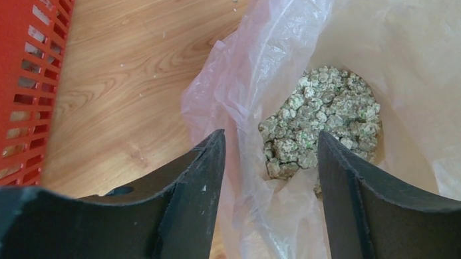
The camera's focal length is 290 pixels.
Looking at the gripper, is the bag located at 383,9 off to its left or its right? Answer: Pretty sure it's right.
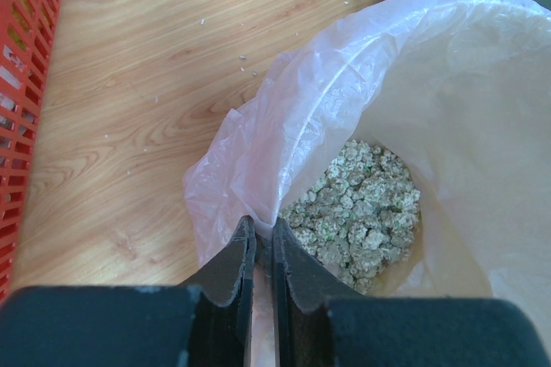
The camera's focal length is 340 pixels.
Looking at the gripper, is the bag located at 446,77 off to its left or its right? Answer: Pretty sure it's right.
